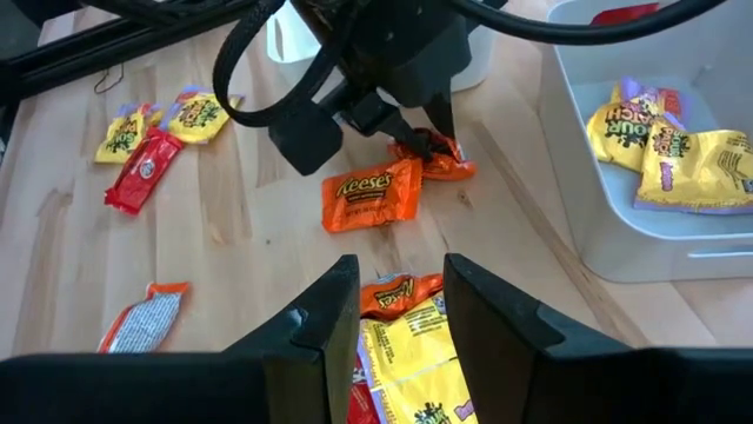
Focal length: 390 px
Before grasping the red candy at pixel [147, 164], should you move the gripper right?
[A] No
[B] Yes
Answer: A
If we only count the gripper's forward direction, how far is the white bin at pixel [639, 245] from the fingertips?
[A] 80mm
[B] 164mm
Answer: A
Euclidean distance, fingertips → the orange candy at pixel [370, 196]?
[A] 87mm
[B] 420mm
[C] 191mm
Answer: C
what's the side-to-side gap from the fingers to the white bin at pixel [639, 245]
[A] left by 124mm
[B] right by 124mm
Answer: B
